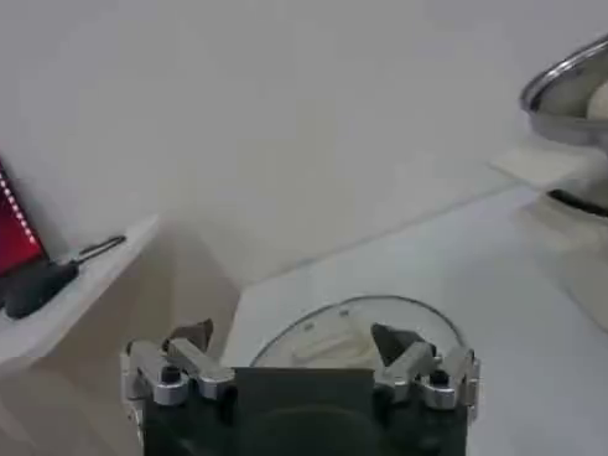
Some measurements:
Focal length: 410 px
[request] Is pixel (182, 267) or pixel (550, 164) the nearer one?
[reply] pixel (550, 164)
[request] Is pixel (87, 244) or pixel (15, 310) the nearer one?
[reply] pixel (15, 310)
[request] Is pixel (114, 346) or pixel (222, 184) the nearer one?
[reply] pixel (222, 184)
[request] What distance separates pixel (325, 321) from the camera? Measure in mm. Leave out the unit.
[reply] 564
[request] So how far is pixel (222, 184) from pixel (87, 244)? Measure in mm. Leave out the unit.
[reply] 324
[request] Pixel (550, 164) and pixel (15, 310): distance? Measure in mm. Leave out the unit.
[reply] 624
